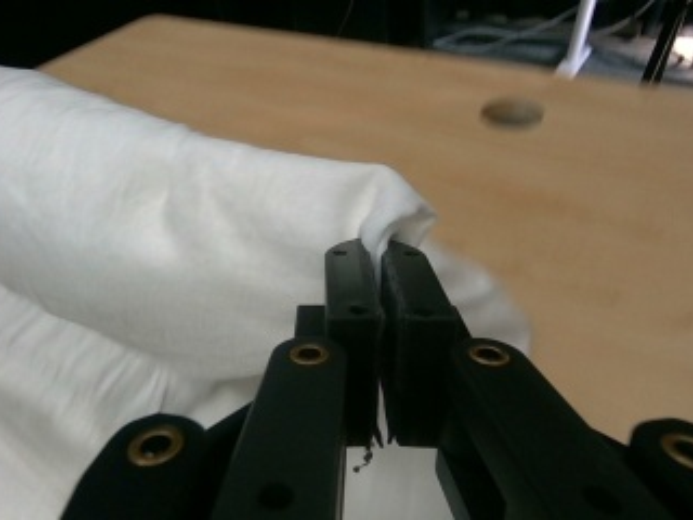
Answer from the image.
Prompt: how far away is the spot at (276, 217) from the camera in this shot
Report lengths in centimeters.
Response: approx. 15.3 centimeters

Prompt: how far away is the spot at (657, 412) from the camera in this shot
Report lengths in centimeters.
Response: approx. 21.1 centimeters

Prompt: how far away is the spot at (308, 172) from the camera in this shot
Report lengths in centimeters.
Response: approx. 15.8 centimeters

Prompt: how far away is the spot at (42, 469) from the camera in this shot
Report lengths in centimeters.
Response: approx. 20.1 centimeters

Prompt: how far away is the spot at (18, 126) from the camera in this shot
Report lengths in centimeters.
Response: approx. 18.7 centimeters

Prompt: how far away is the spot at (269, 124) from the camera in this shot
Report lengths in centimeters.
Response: approx. 41.1 centimeters

